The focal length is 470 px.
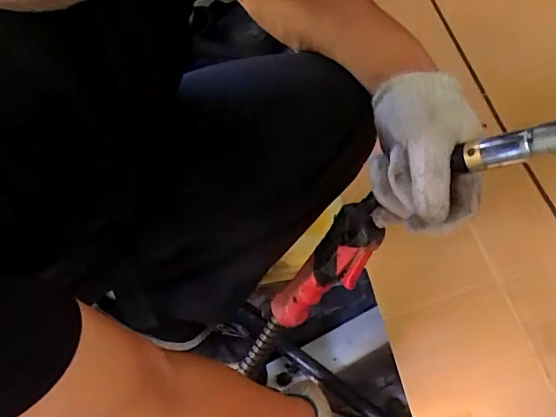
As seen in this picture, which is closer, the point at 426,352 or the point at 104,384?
the point at 104,384

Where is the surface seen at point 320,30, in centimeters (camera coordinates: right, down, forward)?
(4.1, -17.2, 44.8)

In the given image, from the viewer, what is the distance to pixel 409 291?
69.3 centimetres

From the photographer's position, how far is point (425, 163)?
352mm

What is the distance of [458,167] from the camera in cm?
35.2

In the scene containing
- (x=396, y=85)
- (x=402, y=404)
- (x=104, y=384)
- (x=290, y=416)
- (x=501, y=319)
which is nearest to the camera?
(x=104, y=384)

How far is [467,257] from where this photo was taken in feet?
2.24

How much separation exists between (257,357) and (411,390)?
238mm

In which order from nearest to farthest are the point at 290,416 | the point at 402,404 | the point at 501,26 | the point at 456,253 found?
1. the point at 290,416
2. the point at 456,253
3. the point at 402,404
4. the point at 501,26

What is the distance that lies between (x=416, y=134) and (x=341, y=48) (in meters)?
0.13

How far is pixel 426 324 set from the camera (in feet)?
2.17

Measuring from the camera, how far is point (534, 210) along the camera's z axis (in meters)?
0.73

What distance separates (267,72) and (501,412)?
0.49m

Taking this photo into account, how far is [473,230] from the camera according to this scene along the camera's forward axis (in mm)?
695

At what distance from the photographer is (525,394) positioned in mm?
565

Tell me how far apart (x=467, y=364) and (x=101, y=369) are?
508 millimetres

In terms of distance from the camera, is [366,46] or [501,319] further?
[501,319]

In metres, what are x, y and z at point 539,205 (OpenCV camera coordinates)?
(0.411, -0.005, 0.723)

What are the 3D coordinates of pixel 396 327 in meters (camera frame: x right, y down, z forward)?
(0.174, 0.173, 0.674)

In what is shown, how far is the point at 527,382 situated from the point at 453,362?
9.0 cm

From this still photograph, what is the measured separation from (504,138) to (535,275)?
46.4 cm

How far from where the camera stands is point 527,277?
28.01 inches
